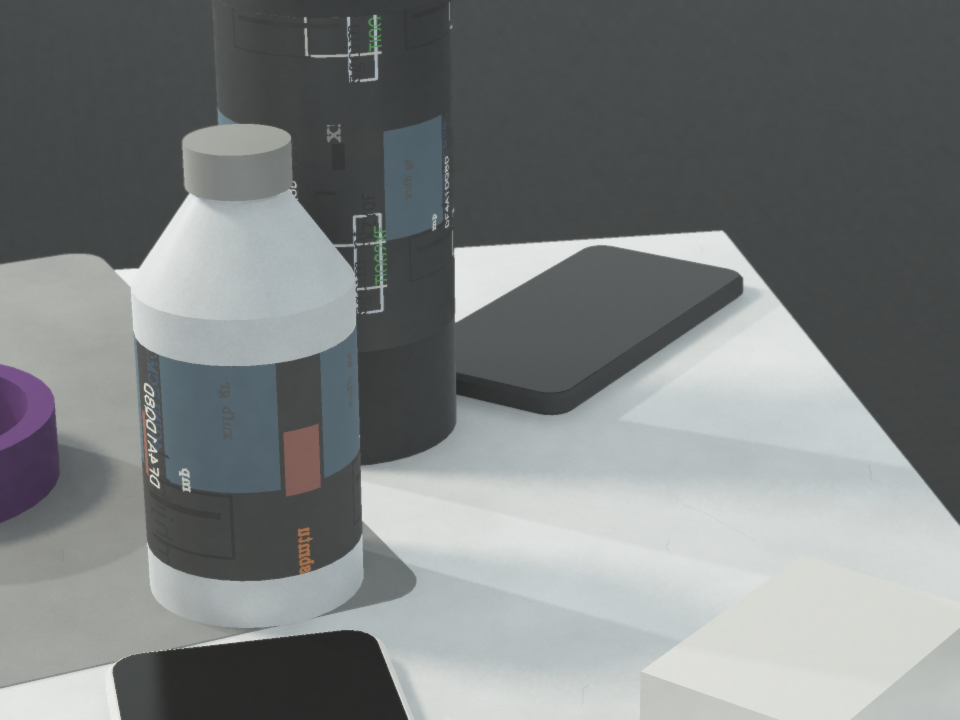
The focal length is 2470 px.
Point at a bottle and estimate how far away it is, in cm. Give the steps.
Position in the image: (248, 394)
Edge pixels: (236, 124), (257, 627)
Span in pixels = √((257 - 236)² + (627 - 124)²) = 503 px
True span ≈ 14.3 cm
Distance from the camera = focal length · true span / span in pixels = 2470 · 14.3 / 503 = 70.2 cm
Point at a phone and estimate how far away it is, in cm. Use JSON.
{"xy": [583, 326], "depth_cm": 90.2}
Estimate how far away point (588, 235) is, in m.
3.019
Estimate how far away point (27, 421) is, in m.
0.784
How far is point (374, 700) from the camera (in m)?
0.652
